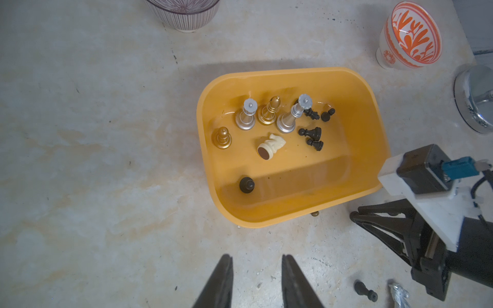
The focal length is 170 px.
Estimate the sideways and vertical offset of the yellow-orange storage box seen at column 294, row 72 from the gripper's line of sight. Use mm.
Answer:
right: 54 mm; up: 83 mm
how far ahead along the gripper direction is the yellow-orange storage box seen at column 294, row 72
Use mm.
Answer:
around 179 mm
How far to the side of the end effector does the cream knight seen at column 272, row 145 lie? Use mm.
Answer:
right: 30 mm
